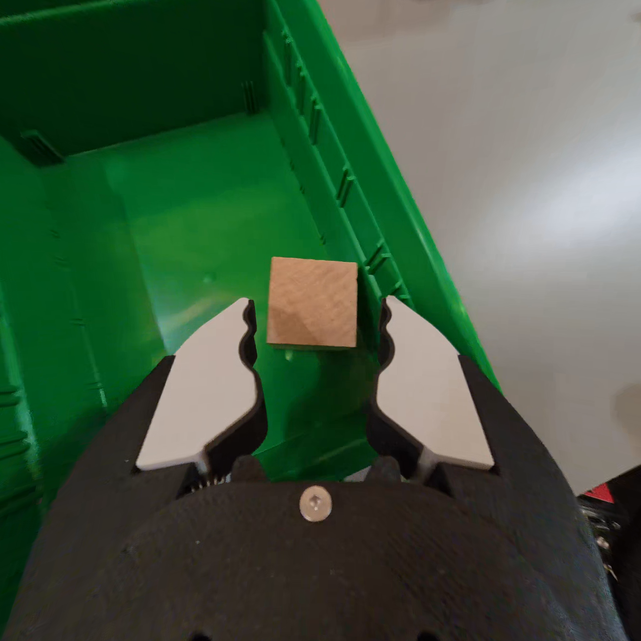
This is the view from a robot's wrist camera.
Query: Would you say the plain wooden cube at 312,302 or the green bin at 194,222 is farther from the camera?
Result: green bin
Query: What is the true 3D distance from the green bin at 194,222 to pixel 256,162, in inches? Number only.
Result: 3
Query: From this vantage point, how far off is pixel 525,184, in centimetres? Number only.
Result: 24
